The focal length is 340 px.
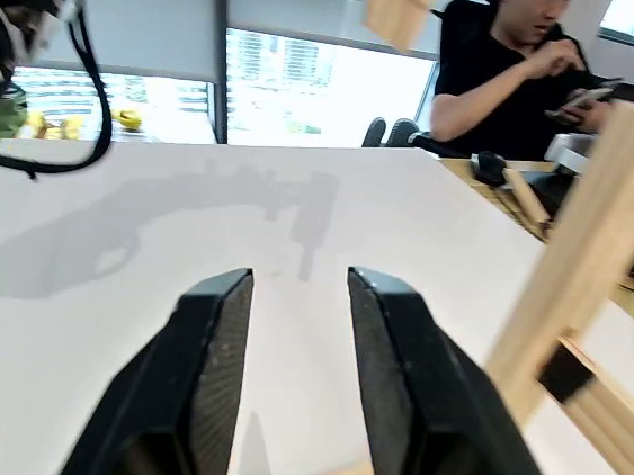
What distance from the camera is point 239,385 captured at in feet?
0.264

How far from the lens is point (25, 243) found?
316mm

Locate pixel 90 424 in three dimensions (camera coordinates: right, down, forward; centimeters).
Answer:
(-3.7, 3.0, 5.2)

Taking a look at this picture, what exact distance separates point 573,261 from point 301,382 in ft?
0.643

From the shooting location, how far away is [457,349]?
0.212ft

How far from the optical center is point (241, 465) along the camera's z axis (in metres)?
0.212

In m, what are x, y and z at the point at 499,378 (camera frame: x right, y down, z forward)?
(0.094, 0.073, 0.178)

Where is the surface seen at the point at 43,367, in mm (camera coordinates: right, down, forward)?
(-196, 93, 232)

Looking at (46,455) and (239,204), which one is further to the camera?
(239,204)

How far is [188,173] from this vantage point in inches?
18.55

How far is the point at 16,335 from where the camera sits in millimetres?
245

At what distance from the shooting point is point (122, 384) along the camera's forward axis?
5.8cm

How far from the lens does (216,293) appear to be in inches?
2.91

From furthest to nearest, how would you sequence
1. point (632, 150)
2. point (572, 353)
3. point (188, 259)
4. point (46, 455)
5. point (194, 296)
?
1. point (188, 259)
2. point (46, 455)
3. point (572, 353)
4. point (632, 150)
5. point (194, 296)

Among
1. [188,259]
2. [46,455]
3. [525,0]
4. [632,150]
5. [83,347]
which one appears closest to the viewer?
[632,150]

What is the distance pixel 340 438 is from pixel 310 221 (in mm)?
261

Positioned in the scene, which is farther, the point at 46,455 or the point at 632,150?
the point at 46,455

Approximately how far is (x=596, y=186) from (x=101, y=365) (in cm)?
31.2

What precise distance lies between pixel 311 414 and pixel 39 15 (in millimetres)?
305

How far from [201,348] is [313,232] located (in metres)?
0.363

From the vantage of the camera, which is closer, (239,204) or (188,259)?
(188,259)

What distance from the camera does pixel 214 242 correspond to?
371 mm

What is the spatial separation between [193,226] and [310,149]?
0.301 metres
